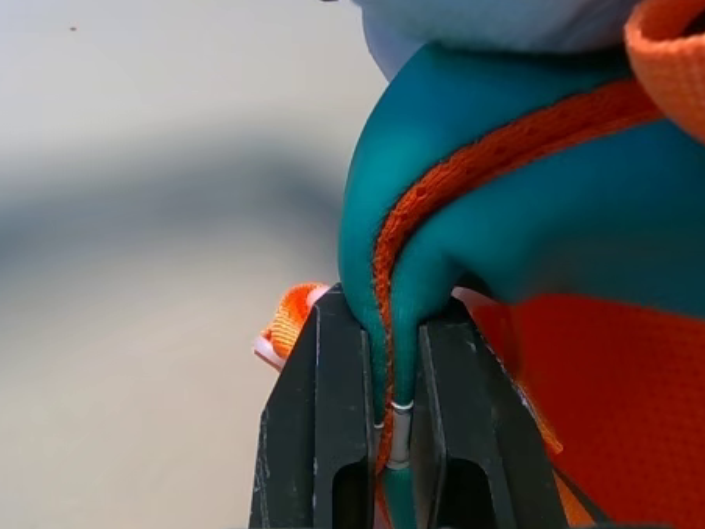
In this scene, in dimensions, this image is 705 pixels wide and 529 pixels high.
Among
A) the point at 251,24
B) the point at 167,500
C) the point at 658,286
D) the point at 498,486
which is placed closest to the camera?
the point at 498,486

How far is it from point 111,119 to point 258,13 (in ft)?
0.698

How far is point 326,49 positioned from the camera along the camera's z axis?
0.532m

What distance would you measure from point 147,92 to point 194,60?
2.43 inches

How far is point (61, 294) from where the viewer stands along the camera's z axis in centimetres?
29.7

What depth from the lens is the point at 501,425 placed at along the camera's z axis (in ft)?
0.294

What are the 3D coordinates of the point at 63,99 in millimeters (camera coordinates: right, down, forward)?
(-196, -112, 410)

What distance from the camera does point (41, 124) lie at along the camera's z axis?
1.269 feet

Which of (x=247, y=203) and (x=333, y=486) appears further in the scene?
(x=247, y=203)

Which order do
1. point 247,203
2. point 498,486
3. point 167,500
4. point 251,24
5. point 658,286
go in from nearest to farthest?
1. point 498,486
2. point 658,286
3. point 167,500
4. point 247,203
5. point 251,24

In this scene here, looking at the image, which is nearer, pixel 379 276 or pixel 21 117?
pixel 379 276

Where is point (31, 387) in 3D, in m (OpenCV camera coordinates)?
(-0.138, 0.053, 0.260)

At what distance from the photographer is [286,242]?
1.167 feet

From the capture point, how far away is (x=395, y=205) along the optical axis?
0.325 feet

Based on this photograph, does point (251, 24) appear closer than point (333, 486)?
No

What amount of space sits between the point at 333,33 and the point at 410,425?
50.5 centimetres

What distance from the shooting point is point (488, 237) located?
0.326 feet

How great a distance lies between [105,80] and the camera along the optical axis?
0.435 metres

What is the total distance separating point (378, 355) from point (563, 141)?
1.86 inches

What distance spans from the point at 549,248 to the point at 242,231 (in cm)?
27.4

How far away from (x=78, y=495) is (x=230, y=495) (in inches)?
2.27

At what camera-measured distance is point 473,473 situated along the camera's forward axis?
0.273 feet

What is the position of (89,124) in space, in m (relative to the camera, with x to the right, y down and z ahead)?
(-0.172, -0.092, 0.397)
